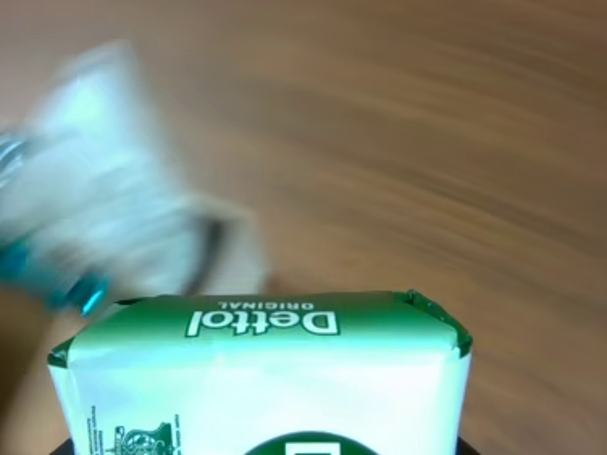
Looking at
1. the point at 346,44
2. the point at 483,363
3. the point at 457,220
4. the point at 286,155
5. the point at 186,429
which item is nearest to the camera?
the point at 186,429

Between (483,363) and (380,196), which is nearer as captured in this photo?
(483,363)

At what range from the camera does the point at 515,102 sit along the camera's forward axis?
16.23 inches

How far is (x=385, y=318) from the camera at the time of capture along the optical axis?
0.243 ft

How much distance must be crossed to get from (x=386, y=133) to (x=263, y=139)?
0.312ft

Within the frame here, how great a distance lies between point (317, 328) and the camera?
7.1 centimetres

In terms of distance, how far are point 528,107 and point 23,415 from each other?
43.0 cm

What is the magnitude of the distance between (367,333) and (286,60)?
0.40 meters

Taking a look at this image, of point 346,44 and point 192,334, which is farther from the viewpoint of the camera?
point 346,44

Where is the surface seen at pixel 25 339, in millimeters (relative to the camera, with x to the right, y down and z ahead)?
(-201, 81, 364)

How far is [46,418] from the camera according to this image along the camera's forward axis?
343 millimetres

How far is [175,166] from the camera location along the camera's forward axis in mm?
411

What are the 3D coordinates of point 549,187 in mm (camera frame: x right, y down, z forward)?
(176, -28, 385)

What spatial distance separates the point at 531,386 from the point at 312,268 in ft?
0.53

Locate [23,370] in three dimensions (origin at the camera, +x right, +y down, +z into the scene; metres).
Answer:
(-0.198, 0.101, 0.356)

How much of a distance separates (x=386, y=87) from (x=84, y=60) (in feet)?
0.86

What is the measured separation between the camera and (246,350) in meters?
0.07

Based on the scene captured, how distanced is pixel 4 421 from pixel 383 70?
385 millimetres

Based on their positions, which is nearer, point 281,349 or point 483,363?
point 281,349

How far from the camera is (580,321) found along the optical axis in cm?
34.9

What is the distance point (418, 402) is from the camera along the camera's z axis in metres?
0.07

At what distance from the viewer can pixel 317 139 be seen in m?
0.41

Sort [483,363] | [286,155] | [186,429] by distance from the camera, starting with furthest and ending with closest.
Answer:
[286,155] > [483,363] > [186,429]
